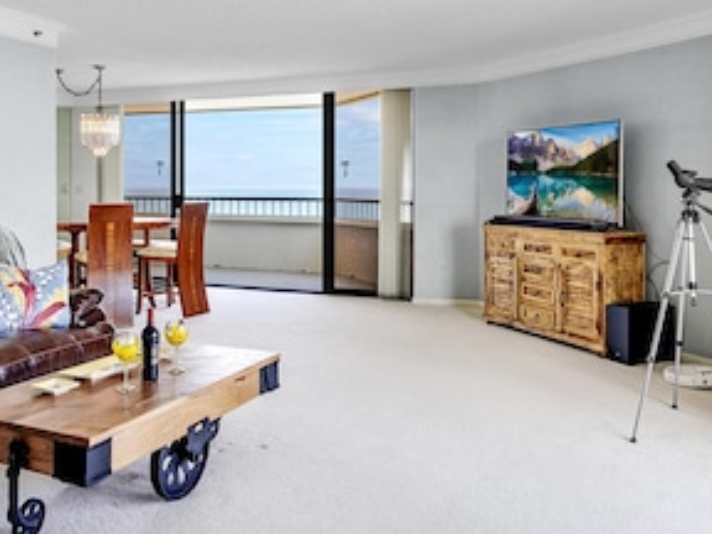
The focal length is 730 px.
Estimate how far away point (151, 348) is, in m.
2.920
